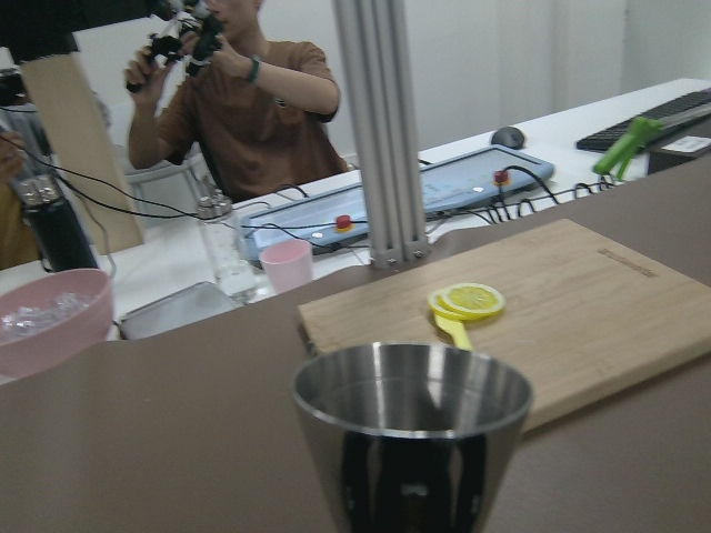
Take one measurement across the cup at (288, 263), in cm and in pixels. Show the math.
True span ≈ 6.8 cm
Edge pixels: (267, 272), (311, 255)
Span in the image = √((311 − 267)² + (272 − 255)²) = 47 px
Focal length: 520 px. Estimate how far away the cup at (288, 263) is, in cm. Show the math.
Distance = focal length × true span / span in the image = 520 × 6.8 / 47 = 75.2 cm
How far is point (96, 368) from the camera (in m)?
0.530
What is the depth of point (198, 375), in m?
0.492
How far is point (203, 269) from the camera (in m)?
0.949
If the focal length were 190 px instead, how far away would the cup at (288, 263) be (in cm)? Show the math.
Distance = focal length × true span / span in the image = 190 × 6.8 / 47 = 27.5 cm
